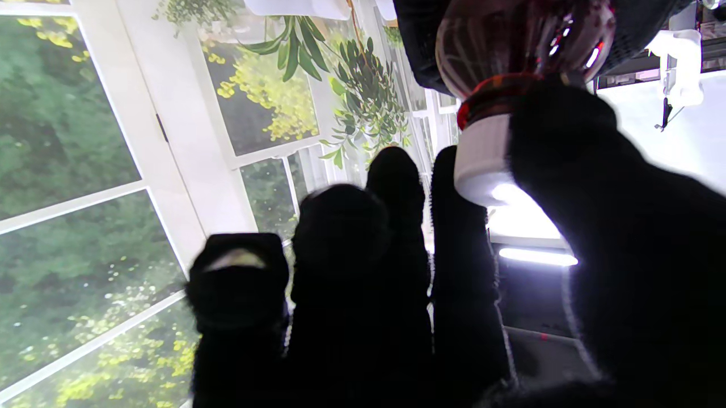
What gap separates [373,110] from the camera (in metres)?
0.812

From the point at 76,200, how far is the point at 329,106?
445 mm

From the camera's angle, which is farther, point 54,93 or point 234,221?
point 234,221

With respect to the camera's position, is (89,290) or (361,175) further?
(361,175)

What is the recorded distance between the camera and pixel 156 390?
1.503ft

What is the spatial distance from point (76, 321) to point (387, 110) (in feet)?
2.490

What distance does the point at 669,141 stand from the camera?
2.174 m

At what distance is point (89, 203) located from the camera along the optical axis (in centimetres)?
37.4

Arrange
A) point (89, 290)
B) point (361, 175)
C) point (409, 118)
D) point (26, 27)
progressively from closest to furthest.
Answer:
point (26, 27) < point (89, 290) < point (361, 175) < point (409, 118)

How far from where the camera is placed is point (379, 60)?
0.846 metres

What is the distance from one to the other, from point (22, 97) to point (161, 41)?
0.540 ft

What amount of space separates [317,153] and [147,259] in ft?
1.135

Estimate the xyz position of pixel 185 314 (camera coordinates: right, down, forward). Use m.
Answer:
(-0.289, 0.176, 0.478)

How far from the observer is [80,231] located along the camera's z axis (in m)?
0.370

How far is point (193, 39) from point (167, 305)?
1.275 feet

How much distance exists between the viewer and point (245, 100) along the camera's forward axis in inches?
20.10

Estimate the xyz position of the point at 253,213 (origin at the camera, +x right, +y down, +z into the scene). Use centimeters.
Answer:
(-20.7, 2.2, 54.5)

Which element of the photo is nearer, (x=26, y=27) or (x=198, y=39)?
(x=26, y=27)

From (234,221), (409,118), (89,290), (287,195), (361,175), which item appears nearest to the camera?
(89,290)

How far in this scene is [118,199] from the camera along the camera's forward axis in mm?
395

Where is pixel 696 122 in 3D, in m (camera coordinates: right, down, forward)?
(2.210, -0.541, 2.060)

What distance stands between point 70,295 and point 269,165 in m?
0.318

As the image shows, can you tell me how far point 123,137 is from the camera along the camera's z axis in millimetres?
392
